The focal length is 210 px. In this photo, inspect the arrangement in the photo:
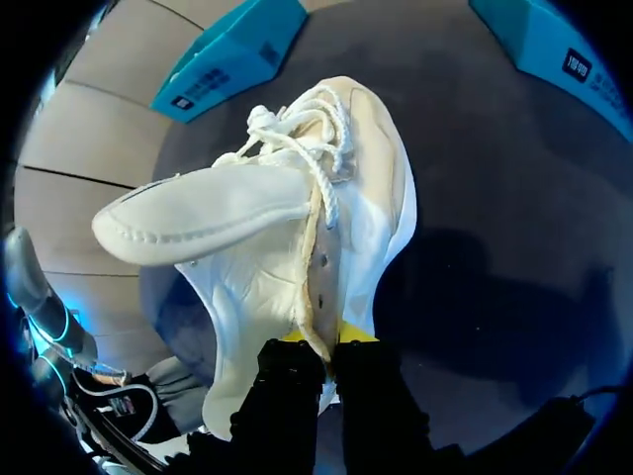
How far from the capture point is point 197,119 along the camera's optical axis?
1.308 ft

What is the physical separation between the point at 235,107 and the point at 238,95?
0.04m

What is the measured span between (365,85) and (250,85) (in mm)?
245

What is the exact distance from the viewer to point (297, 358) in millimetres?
77

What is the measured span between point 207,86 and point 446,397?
0.63 metres

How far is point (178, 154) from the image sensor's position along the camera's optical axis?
419mm

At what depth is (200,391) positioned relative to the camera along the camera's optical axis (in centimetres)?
69.1

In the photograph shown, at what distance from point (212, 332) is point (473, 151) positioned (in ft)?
1.49

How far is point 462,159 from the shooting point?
165 millimetres

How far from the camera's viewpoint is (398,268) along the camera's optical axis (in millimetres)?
188

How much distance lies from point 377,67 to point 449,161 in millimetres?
174

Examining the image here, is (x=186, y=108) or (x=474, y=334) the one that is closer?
(x=474, y=334)

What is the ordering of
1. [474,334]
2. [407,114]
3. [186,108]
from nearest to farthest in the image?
[474,334], [407,114], [186,108]

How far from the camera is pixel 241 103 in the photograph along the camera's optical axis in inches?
12.35

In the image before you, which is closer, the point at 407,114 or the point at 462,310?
the point at 462,310

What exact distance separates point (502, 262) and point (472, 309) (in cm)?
5.3

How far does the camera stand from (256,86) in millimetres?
303

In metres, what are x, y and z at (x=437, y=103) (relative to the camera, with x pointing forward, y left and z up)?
(0.174, -0.122, 0.160)

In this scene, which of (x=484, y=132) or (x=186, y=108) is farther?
(x=186, y=108)

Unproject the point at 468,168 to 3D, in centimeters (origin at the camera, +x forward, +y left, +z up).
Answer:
(16.3, -13.6, 7.3)

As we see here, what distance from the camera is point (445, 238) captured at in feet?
0.56

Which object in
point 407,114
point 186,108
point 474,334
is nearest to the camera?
point 474,334

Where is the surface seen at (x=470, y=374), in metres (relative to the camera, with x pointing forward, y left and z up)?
(0.144, -0.142, -0.133)
